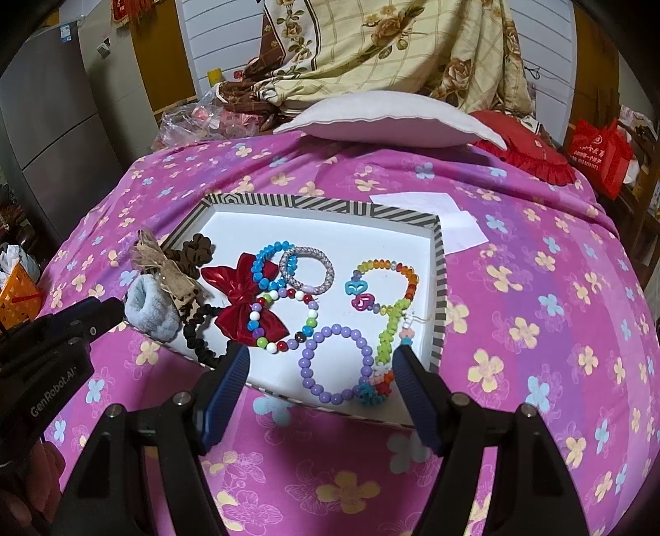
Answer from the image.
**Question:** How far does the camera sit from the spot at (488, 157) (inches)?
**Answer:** It's roughly 16.6 inches from the lens.

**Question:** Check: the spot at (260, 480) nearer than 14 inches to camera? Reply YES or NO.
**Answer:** YES

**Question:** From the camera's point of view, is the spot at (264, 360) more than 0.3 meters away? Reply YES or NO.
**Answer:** NO

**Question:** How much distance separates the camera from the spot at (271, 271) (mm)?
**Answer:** That's 269 millimeters.

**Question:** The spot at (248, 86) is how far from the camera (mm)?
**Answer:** 701 millimeters, roughly.

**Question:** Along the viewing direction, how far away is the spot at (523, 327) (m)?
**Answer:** 0.204 meters, roughly.

